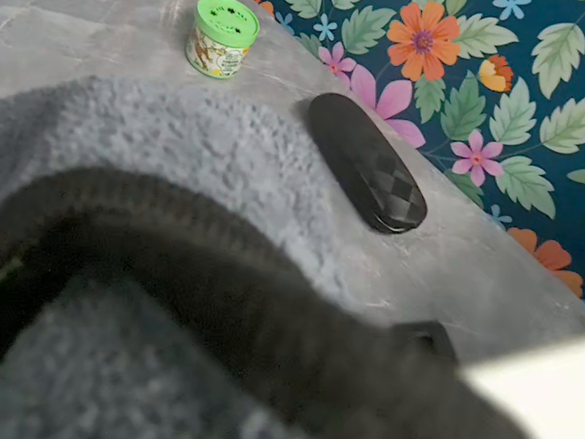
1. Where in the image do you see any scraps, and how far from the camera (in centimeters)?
not in view
2. At which pixel can you see the green-lidded jar, and how far away, in centimeters?
(224,37), 50.1 centimetres
3. Where in the image do you see a black case, and how far from the camera (in centimeters)?
(369,162), 49.3 centimetres
4. Where in the image do you see any cloth, and how far from the camera (in centimeters)?
(148,146), 6.7 centimetres
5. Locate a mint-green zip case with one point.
not in this picture
